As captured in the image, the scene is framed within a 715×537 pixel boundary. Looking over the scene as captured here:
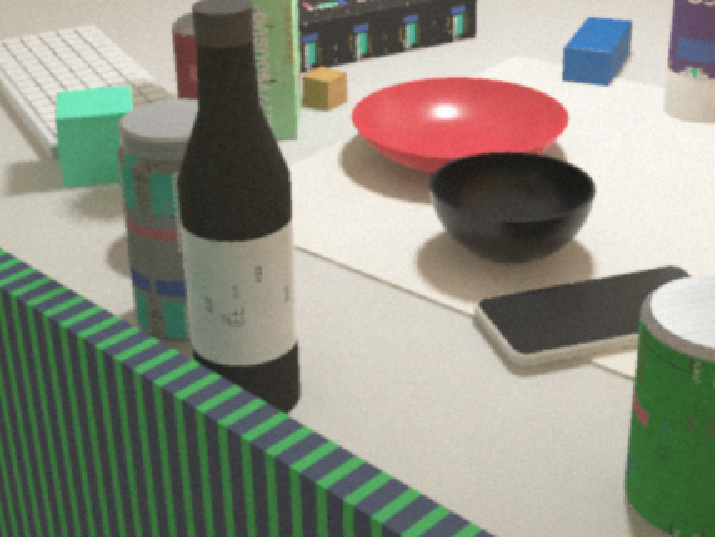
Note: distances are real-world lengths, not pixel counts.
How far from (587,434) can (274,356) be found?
6.86 inches

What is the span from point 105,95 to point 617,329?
0.456m

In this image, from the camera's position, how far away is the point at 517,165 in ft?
2.867

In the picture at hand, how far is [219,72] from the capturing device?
592 mm

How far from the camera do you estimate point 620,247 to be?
846mm

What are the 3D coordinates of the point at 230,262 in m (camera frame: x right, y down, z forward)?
(-0.065, -0.003, 0.627)

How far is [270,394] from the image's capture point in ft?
2.204

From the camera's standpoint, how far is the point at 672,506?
58.2cm

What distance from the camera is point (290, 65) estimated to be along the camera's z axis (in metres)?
0.995

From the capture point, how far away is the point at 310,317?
776 mm

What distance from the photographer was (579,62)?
1115 mm

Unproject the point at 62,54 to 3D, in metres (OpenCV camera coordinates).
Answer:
(-0.292, -0.212, 1.185)

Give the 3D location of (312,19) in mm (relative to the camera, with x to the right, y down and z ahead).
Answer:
(-43, -239, 1157)

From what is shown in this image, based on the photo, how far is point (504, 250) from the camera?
0.796m
